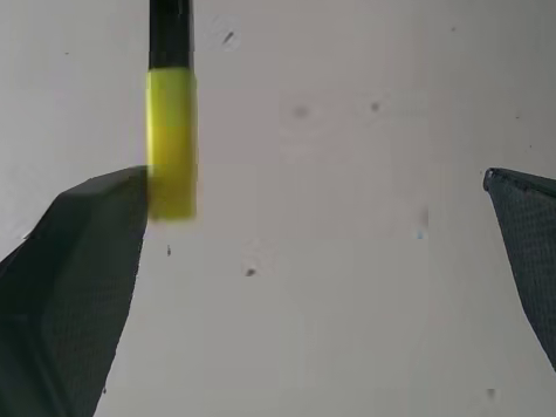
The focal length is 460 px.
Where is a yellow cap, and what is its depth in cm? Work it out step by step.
Position in the image: (170, 86)
Edge pixels: (171, 68), (171, 219)
Size in the image = 219 − 68 = 151 px
Physical size ≈ 3.3 cm
Distance from the camera = focal length × physical size ÷ size in the image = 460 × 3.3 ÷ 151 = 10.1 cm
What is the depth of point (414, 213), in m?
0.162
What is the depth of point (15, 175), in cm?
21.7
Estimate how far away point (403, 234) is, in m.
0.162
